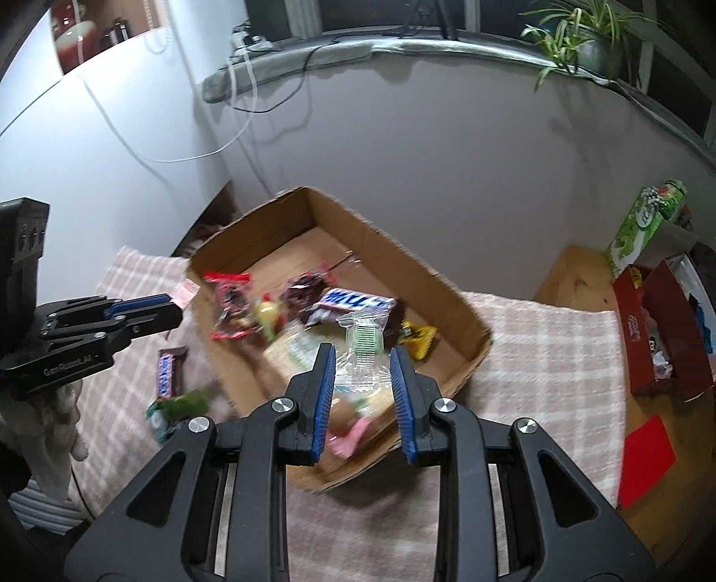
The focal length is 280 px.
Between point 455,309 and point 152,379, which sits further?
point 152,379

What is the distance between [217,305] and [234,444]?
0.667 feet

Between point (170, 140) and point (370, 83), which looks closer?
point (370, 83)

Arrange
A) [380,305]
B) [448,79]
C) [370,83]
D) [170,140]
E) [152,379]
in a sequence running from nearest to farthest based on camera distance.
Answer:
1. [380,305]
2. [152,379]
3. [448,79]
4. [370,83]
5. [170,140]

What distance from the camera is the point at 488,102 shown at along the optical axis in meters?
0.394

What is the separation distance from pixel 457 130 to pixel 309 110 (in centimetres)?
31.4

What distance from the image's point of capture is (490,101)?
1.282 feet

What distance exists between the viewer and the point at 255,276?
30.3 cm

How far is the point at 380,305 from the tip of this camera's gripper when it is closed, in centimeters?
6.9

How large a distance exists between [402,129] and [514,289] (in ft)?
2.000

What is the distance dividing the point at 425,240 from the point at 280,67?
57.1 centimetres

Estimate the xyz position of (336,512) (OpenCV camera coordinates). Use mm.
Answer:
(-18, 183, 162)

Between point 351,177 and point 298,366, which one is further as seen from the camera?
point 351,177

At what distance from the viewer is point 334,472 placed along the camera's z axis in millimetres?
176

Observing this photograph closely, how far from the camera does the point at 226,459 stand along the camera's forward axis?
0.064 m

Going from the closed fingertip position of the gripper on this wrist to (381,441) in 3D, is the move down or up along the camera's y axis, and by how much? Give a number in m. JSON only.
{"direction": "down", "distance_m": 0.076}

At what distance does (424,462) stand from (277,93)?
0.655 metres

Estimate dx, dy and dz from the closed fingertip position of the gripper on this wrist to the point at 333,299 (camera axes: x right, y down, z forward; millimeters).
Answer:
(-21, -24, 78)

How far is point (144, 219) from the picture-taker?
46.3 cm

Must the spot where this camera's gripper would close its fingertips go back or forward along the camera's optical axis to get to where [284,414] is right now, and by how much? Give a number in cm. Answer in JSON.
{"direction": "back", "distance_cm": 5.4}

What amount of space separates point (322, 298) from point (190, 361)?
0.179 metres

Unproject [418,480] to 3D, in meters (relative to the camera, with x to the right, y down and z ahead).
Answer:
(0.046, 0.155, 0.172)

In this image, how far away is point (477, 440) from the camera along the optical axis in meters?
0.063

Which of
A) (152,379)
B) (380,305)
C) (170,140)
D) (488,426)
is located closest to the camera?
(488,426)

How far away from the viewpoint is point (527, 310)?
24.4cm

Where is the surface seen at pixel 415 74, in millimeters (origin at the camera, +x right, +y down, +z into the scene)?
(103, -384, 394)

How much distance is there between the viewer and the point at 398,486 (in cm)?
17.1
